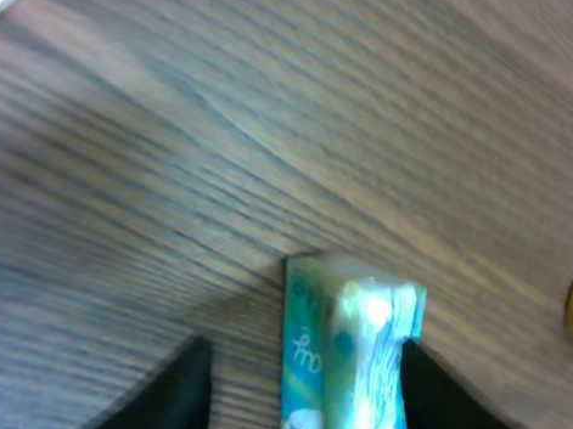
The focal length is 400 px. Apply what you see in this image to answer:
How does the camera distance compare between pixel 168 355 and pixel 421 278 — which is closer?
pixel 168 355

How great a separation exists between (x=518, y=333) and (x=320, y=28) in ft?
0.618

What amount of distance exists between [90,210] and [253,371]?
0.081 metres

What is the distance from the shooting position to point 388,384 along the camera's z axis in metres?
0.108

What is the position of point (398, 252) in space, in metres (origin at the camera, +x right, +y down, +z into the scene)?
(0.050, 0.017, 0.171)

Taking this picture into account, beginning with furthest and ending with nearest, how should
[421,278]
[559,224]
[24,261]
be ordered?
[559,224] > [421,278] > [24,261]

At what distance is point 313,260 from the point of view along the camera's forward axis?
0.141 meters

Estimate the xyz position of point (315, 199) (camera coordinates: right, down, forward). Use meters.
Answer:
(0.012, -0.006, 0.154)

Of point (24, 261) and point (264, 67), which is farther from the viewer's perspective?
point (264, 67)

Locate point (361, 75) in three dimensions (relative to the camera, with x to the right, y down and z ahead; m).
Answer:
(0.031, -0.056, 0.158)

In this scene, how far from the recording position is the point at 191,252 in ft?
0.454

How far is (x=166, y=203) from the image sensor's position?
13.4cm

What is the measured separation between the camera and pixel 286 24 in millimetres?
144

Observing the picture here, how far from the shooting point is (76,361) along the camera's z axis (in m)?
0.128

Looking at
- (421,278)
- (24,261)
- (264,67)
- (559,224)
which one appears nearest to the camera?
(24,261)

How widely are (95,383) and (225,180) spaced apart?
0.078 m

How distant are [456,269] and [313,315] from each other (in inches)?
3.81

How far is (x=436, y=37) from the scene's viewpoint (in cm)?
17.0

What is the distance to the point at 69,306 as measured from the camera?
0.413 ft

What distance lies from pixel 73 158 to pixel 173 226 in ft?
0.117

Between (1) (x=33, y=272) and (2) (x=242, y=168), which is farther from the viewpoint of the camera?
(2) (x=242, y=168)

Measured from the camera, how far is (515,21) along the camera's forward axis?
188 mm

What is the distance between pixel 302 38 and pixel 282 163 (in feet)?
0.156
